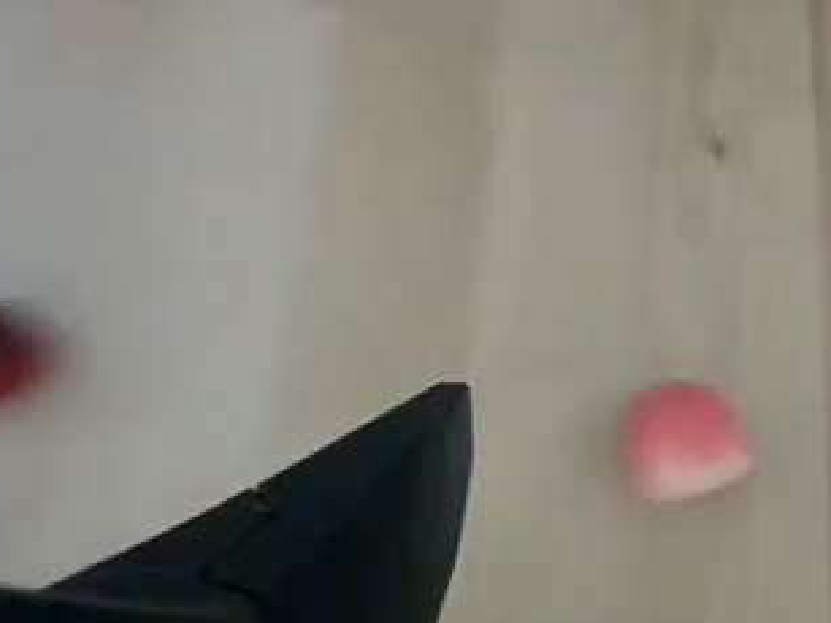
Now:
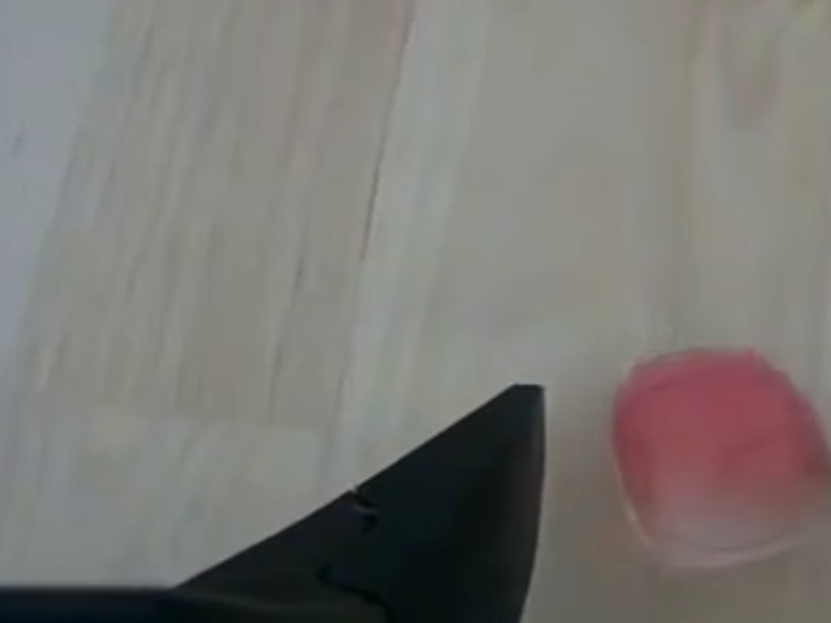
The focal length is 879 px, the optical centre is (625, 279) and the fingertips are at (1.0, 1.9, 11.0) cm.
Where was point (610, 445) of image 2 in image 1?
[618, 439]
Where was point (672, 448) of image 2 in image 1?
[656, 438]
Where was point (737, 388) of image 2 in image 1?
[693, 401]
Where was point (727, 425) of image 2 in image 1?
[687, 423]
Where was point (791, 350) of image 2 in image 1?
[722, 378]
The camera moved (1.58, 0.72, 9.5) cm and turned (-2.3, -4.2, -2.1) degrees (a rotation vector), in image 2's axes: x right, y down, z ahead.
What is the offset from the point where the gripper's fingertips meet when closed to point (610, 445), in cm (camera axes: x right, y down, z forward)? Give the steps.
Match in image 1: (618, 439)
Lens distortion: small
Without the rotation = (618, 439) rotated by (2.3, 4.2, 2.1) degrees = (677, 404)
Shift in x = 677 − 610 = 67 px
Pixels from centre = 677 − 625 = 52 px
Depth = (focal length × move right − pixels from centre × move ahead) ÷ shift = (879 × 1.58 − 52 × 9.5) ÷ 67 = (1388.82 − 494) ÷ 67 = 894.82 ÷ 67 = 13.4 cm
Right of the camera = (x − centre x) × depth ÷ focal length = (610 − 625) × 13.4 ÷ 879 = -0.2 cm
Down from the camera = (y − centre y) × depth ÷ focal length = (445 − 279) × 13.4 ÷ 879 = 2.5 cm
From the fingertips = (right, down, depth) − fingertips = (-0.2, 2.5, 13.4) − (1.0, 1.9, 11.0) = (-1.2, 0.6, 2.4) cm
Would the fingertips close on that exact spot? no
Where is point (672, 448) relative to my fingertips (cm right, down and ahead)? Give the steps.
Match in image 1: (656, 438)
Lens distortion: small
Without the rotation = (656, 438) rotated by (2.3, 4.2, 2.1) degrees = (715, 405)
Shift in x = 715 − 672 = 43 px
Pixels from centre = 715 − 625 = 90 px
Depth = (focal length × move right − pixels from centre × move ahead) ÷ shift = (879 × 1.58 − 90 × 9.5) ÷ 43 = (1388.82 − 855) ÷ 43 = 533.82 ÷ 43 = 12.4 cm
Right of the camera = (x − centre x) × depth ÷ focal length = (672 − 625) × 12.4 ÷ 879 = 0.7 cm
Down from the camera = (y − centre y) × depth ÷ focal length = (448 − 279) × 12.4 ÷ 879 = 2.4 cm
From the fingertips = (right, down, depth) − fingertips = (0.7, 2.4, 12.4) − (1.0, 1.9, 11.0) = (-0.3, 0.5, 1.4) cm
Would the fingertips close on that exact spot? maybe
